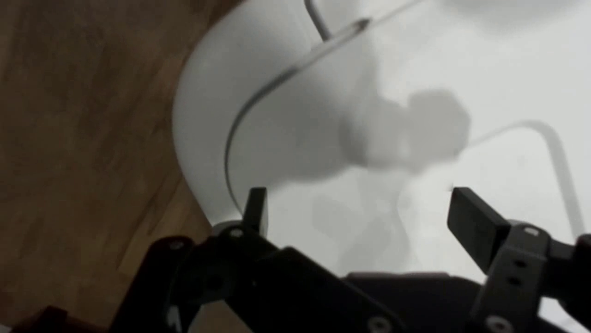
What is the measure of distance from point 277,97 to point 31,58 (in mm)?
778

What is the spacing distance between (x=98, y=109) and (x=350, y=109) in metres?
0.732

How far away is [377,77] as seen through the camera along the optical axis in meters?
0.178

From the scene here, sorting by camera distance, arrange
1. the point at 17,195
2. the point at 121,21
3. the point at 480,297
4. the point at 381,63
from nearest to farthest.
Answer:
1. the point at 480,297
2. the point at 381,63
3. the point at 121,21
4. the point at 17,195

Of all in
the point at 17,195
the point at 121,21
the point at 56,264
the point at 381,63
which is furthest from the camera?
the point at 56,264

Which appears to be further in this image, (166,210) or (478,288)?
(166,210)

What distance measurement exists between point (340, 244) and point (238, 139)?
0.091 metres

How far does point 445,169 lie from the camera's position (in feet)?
0.644

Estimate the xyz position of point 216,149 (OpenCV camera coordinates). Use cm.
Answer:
(-4.6, -1.0, 19.2)

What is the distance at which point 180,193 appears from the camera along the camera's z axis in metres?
0.808

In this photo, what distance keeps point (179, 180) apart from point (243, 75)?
2.202 ft

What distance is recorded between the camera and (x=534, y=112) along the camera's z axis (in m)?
0.187

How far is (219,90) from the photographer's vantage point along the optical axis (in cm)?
18.2

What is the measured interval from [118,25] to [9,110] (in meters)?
0.311

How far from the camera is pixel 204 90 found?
18.3 centimetres

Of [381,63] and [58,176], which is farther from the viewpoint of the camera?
[58,176]

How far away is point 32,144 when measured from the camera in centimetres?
75.9

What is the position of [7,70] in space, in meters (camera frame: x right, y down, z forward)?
(-0.608, -0.204, 0.710)

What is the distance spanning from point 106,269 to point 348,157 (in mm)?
896

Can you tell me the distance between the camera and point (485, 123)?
0.188m

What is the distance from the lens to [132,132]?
2.493ft

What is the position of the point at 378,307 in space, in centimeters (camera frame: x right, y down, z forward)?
(1.8, 3.1, 7.4)

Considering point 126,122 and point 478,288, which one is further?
point 126,122
